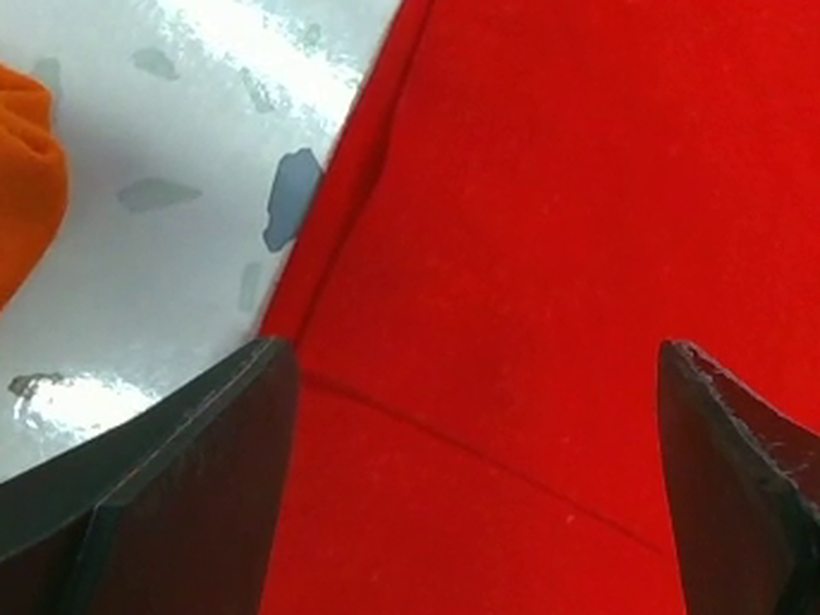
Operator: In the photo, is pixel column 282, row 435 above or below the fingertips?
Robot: below
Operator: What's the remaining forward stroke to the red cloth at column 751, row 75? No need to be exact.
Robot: 11 cm
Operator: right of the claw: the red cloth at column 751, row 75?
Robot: yes
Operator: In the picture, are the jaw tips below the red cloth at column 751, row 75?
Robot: yes
